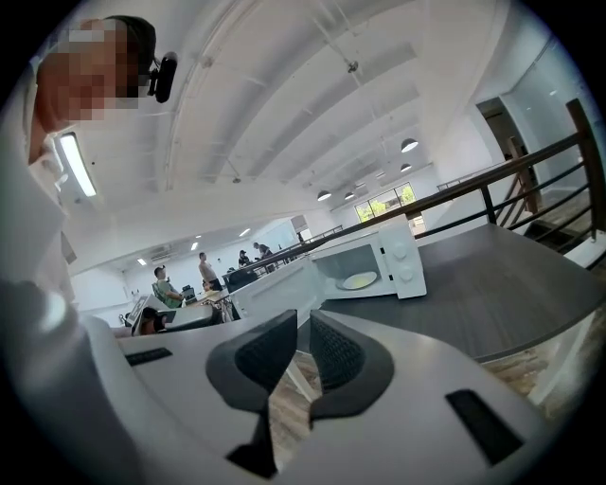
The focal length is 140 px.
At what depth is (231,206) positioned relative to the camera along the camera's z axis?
402.5cm

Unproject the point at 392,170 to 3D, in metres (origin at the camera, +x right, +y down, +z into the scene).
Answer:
(4.309, -3.309, 5.725)

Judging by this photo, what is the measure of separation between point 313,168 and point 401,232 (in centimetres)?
560.0

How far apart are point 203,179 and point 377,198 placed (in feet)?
22.587

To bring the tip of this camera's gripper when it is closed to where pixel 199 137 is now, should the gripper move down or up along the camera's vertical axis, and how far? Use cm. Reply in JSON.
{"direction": "up", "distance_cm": 211.6}

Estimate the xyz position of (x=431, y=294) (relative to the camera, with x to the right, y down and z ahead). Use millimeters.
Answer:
(441, 180, 372)

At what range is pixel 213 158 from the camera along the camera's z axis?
2900mm

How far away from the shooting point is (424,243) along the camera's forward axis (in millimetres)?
832

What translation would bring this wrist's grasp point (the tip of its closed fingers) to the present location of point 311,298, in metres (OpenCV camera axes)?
(0.056, 0.210, 0.518)

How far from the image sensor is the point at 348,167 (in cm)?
577.4

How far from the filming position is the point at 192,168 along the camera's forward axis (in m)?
2.782

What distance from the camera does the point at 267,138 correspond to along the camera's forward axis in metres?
3.216

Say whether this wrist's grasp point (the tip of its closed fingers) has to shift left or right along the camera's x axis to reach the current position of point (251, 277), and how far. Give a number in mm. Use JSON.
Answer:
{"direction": "left", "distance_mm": 737}

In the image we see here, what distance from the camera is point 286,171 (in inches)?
198.51

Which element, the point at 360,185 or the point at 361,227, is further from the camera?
the point at 360,185

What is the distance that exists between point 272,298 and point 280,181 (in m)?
5.811

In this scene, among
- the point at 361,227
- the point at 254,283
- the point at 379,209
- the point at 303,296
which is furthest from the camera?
the point at 379,209

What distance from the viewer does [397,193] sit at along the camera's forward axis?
19.205 feet

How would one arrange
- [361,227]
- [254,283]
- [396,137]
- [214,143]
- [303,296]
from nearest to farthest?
[254,283] → [303,296] → [361,227] → [214,143] → [396,137]

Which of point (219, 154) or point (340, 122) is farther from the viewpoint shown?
point (340, 122)

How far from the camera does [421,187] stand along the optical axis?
5376 mm

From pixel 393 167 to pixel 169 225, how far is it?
28.359ft

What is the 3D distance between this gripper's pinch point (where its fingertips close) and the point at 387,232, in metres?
0.423

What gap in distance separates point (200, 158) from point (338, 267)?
3.776 metres

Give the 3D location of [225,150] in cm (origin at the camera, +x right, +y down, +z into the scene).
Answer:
(-178.7, -215.9, 285.0)

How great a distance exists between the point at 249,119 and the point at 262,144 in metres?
1.126

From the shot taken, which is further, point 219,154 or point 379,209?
point 379,209
